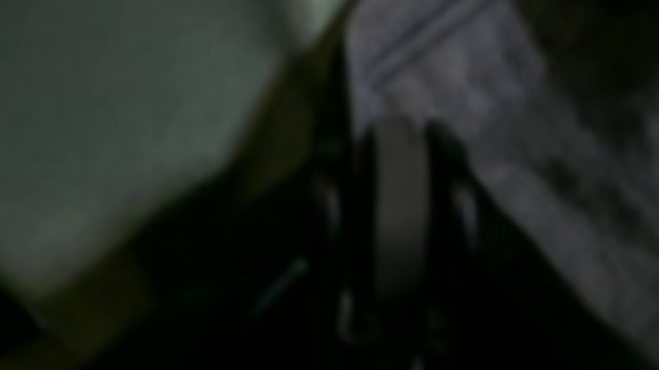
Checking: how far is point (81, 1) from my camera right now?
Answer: Approx. 10.6 cm.
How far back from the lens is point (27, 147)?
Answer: Approx. 10.7 cm.
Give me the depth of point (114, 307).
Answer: Approx. 11.1 cm.
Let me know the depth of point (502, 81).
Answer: Approx. 11.9 cm.
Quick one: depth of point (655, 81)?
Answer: Approx. 12.0 cm.
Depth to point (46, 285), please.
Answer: Approx. 10.9 cm.
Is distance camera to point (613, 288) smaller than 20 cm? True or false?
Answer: True.
